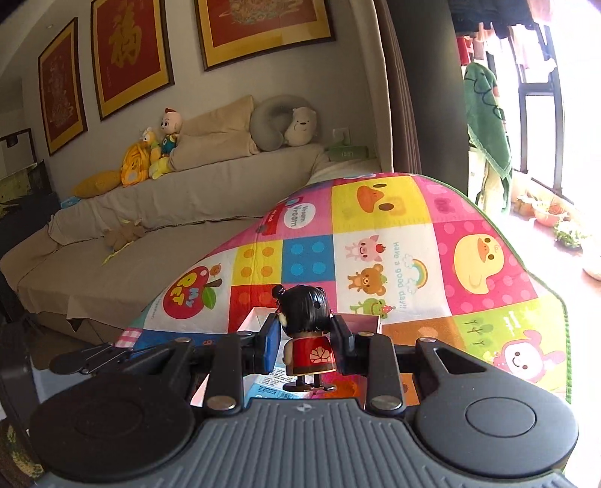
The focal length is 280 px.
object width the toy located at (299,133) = 5 inches
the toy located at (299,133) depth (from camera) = 46 inches
